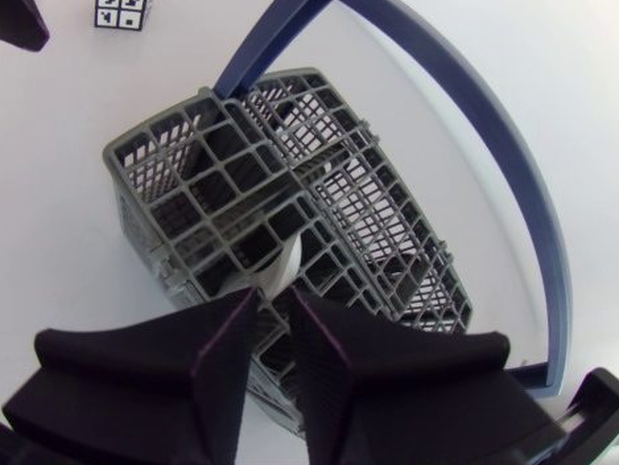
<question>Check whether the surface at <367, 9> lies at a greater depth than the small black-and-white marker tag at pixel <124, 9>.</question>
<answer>no</answer>
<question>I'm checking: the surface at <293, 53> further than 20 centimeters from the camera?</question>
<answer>yes</answer>
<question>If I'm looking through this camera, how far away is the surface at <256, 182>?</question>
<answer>~13.6 centimeters</answer>
